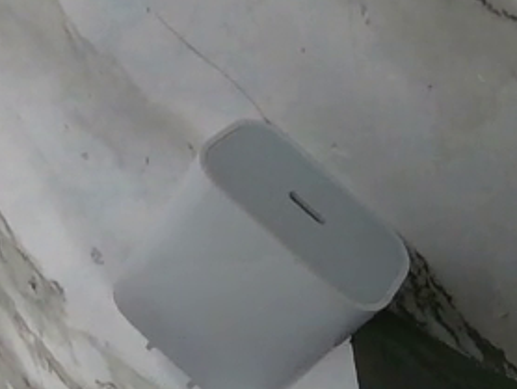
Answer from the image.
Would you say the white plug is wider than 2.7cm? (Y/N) Y.
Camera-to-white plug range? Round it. From the lens, the white plug is about 13cm away.
